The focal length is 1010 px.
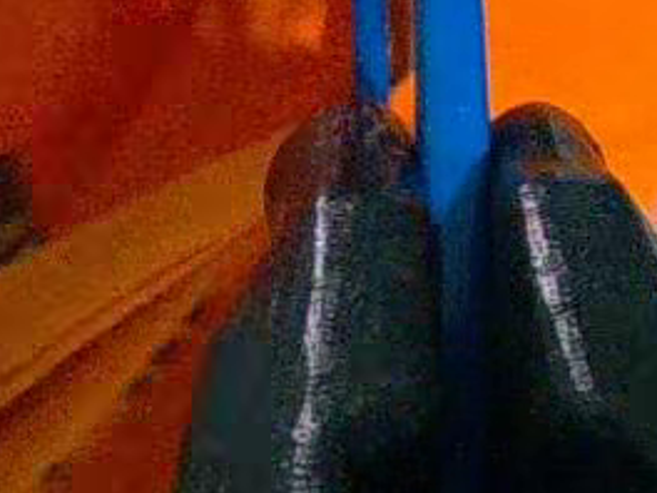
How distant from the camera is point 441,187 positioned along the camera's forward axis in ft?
0.260

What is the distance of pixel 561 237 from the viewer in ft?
0.227

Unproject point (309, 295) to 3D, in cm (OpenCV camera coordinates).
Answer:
(-0.1, 0.3, 6.6)

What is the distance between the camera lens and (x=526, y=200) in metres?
0.072

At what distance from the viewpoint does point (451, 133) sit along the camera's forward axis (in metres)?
0.080

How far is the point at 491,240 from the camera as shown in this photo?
0.075 metres

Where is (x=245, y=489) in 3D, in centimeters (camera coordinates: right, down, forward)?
(-0.5, 1.4, 6.0)

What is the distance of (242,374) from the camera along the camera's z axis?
0.064 m

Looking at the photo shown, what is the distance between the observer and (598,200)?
7.2 centimetres

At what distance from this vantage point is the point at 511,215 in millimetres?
72

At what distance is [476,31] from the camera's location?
82 mm

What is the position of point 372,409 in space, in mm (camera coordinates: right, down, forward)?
(3, 10, 61)
